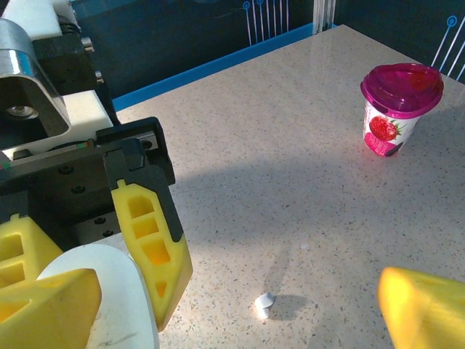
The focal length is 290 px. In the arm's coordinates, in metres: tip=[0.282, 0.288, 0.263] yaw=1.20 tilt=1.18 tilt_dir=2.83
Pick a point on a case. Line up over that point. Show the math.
Case: pixel (109, 302)
Going straight down, the gripper lands: below the picture
Offset right in the picture ≈ -0.047 m
Offset up in the picture ≈ -0.002 m
Picture right, in the arm's axes = (cos(yaw), sin(yaw)) = (cos(1.20), sin(1.20)) = (0.362, 0.932)
Picture up, in the arm's axes = (-sin(yaw), cos(yaw)) = (-0.932, 0.362)
Move = offset right × picture right + offset up × picture up = -0.047 × (0.362, 0.932) + (-0.002) × (-0.932, 0.362) = (-0.015, -0.045) m
Goal = tip + move = (0.282, 0.288) + (-0.015, -0.045) = (0.267, 0.243) m
Distance to move = √((-0.015)² + (-0.045)²) = 0.047 m
Lined up to begin with (within 0.02 m)? 0.047 ≥ 0.02, so no
